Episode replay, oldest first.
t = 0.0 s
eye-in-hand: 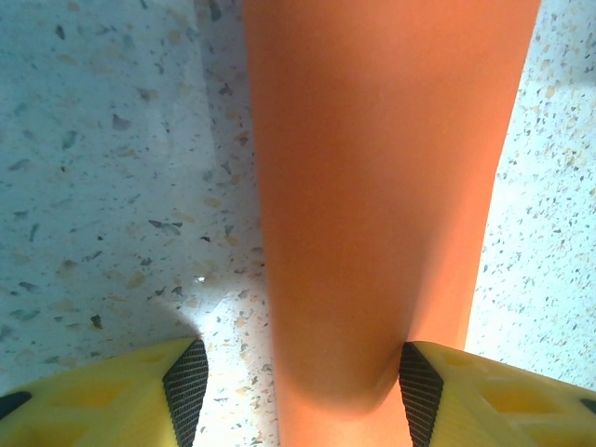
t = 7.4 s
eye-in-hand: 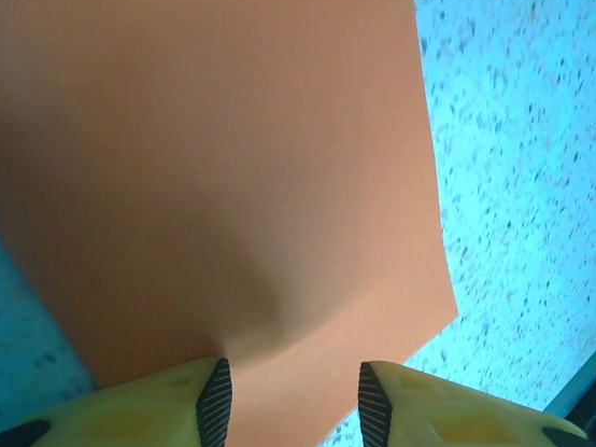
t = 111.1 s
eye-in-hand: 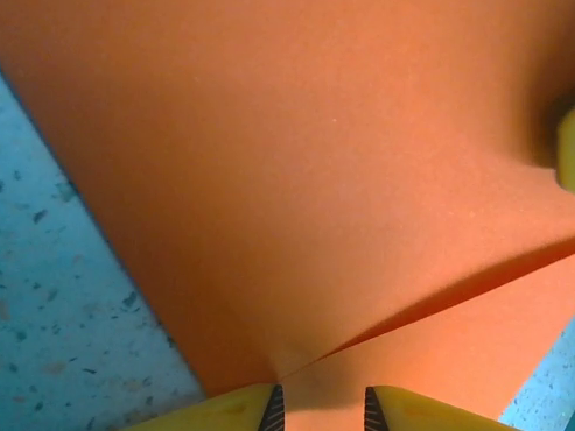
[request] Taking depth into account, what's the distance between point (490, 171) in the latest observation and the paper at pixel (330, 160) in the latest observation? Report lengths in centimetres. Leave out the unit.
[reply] 3
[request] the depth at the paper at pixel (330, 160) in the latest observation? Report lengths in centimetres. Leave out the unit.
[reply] 8
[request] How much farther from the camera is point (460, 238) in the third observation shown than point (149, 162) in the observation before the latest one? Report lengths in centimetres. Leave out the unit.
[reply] 2
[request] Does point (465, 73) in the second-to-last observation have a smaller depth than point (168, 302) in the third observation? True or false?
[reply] False.
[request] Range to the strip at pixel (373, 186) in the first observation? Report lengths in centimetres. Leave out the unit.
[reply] 8
